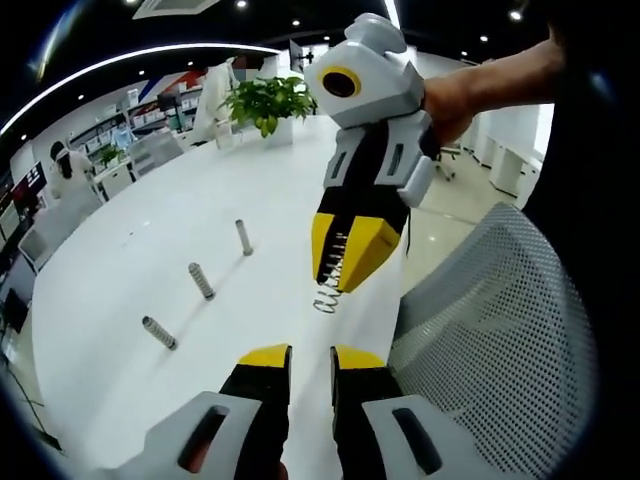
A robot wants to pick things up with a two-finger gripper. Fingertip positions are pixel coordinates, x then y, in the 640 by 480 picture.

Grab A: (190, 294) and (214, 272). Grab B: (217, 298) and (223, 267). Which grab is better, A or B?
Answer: A

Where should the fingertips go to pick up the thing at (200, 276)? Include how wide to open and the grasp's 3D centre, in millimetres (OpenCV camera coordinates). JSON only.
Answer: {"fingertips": [[190, 286], [215, 279]], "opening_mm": 36, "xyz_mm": [-140, 41, 236]}

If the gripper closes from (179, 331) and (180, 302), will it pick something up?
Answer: No

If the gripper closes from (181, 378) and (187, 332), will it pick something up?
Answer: No

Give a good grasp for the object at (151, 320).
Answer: [[152, 346], [169, 323]]

